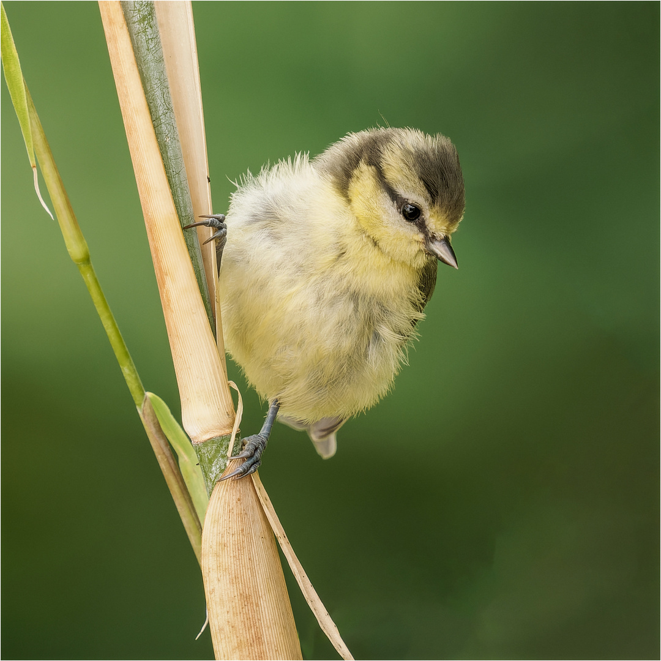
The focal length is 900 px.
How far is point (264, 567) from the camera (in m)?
0.156
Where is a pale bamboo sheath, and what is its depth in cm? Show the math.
Location: (168, 253)
Endpoints: (109, 5), (215, 434)
Size in the image = √((215 - 109)² + (434 - 5)²) = 442 px
Actual size ≈ 7.7 cm
Distance from the camera = focal length × actual size / size in the image = 900 × 7.7 / 442 = 15.7 cm
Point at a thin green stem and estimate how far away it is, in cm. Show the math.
Location: (81, 253)
Endpoints: (25, 89), (139, 406)
Size in the image = √((139 - 25)² + (406 - 89)²) = 337 px
Actual size ≈ 5.9 cm
Distance from the camera = focal length × actual size / size in the image = 900 × 5.9 / 337 = 15.8 cm
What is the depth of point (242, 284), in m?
0.230
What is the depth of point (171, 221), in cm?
15.7
